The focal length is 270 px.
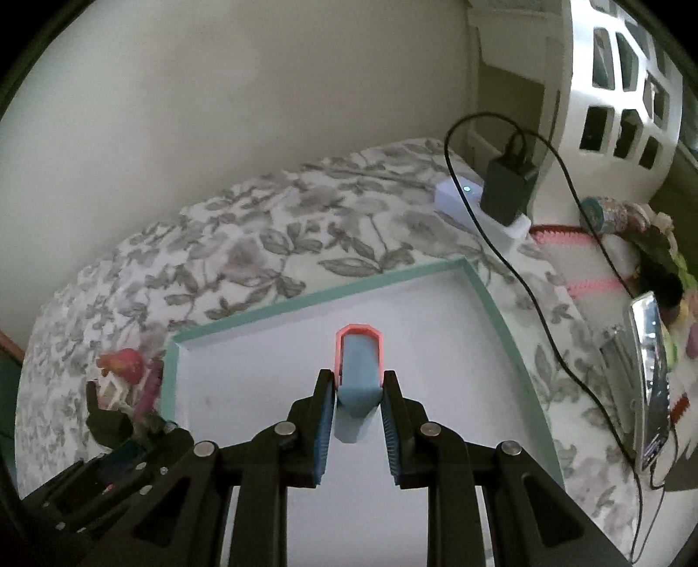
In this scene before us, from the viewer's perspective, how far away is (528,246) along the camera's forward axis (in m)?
0.251

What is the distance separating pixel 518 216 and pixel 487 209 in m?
0.035

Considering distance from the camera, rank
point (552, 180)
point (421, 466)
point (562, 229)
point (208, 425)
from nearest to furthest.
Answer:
point (421, 466) → point (208, 425) → point (552, 180) → point (562, 229)

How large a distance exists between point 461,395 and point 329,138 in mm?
445

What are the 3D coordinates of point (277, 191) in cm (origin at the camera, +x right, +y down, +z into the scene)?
(-11.4, -17.2, 36.2)

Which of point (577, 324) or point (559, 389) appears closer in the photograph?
point (559, 389)

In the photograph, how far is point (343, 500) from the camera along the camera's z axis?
0.508 feet

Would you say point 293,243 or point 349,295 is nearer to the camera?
point 349,295

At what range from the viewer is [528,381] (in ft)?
0.509

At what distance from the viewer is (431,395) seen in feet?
0.616

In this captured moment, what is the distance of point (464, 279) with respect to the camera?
0.224 meters

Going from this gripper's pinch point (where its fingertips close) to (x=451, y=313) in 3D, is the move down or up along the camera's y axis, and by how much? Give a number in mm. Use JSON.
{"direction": "up", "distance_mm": 31}

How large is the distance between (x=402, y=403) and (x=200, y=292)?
10.78 inches

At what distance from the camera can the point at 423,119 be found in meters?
0.400

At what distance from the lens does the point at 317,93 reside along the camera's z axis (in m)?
0.339

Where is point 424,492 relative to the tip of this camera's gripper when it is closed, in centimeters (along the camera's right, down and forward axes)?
(4.8, 9.2, 2.1)

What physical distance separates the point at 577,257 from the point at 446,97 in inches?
14.39

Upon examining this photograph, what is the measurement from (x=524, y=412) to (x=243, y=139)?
0.531m

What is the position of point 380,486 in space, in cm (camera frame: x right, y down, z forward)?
(1.8, 12.6, 15.7)

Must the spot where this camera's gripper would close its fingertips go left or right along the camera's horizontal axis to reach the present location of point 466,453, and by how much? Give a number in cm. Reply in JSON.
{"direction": "right", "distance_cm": 3.1}

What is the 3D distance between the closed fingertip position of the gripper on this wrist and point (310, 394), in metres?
0.085

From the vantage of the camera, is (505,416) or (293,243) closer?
(505,416)

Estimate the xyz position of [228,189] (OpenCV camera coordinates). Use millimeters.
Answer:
(-218, -205, 399)

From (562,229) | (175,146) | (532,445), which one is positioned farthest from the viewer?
(175,146)

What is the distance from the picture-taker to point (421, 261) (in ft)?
0.846

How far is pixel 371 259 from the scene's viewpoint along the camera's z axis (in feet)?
0.873

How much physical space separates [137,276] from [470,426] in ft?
1.572
